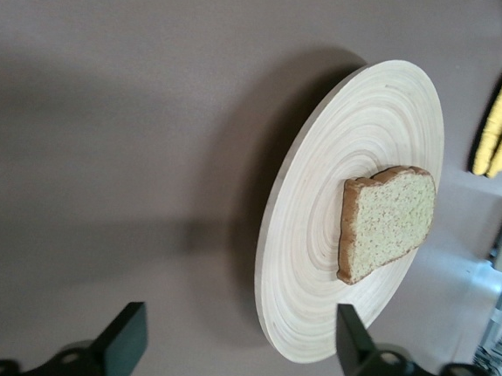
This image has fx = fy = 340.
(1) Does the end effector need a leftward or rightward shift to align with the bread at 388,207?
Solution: Right
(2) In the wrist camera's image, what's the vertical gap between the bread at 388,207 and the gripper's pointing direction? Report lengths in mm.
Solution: Up 34 mm
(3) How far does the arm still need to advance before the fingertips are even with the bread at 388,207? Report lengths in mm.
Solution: 208 mm
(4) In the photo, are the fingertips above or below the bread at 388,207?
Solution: Below
